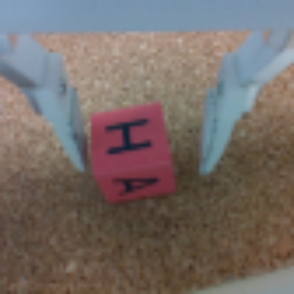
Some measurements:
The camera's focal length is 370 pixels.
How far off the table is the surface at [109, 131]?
1.4 in

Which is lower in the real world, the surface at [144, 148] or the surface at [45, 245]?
the surface at [45, 245]

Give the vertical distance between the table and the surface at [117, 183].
0.9 in

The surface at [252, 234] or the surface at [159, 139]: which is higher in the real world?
the surface at [159, 139]

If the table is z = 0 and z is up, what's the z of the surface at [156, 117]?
1.3 in

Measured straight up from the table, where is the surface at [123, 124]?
1.4 in

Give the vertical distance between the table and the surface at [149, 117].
1.3 in

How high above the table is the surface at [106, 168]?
1.3 in

